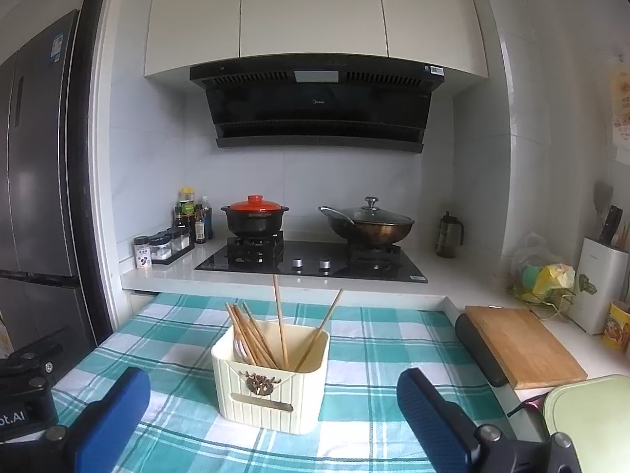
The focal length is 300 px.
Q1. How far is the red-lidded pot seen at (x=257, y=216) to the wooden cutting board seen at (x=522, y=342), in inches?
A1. Looks like 34.9 in.

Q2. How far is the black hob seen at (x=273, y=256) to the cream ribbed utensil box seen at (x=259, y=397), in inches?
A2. Looks like 27.8 in.

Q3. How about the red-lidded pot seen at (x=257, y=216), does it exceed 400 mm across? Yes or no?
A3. No.

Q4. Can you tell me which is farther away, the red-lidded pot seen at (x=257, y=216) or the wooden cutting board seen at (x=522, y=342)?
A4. Looks like the red-lidded pot.

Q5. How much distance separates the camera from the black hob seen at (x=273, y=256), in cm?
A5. 106.5 cm.

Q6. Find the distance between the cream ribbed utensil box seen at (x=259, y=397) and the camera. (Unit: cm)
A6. The cream ribbed utensil box seen at (x=259, y=397) sits about 40.7 cm away.

